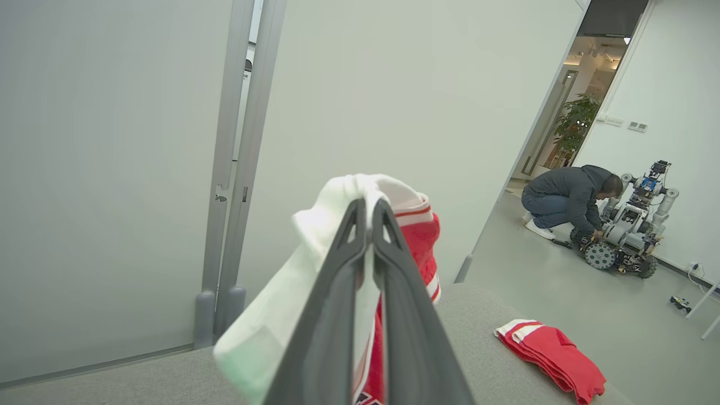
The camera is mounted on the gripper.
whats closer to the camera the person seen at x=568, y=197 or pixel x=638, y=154 The person seen at x=568, y=197 is nearer.
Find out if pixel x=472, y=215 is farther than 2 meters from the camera No.
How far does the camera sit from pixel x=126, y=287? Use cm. Roughly 54.1 centimeters.
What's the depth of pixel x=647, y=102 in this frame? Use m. Somewhere near 3.143 meters.
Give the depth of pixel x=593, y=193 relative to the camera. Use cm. I'd estimate 237.5 centimeters.
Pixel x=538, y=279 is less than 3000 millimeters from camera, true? Yes.
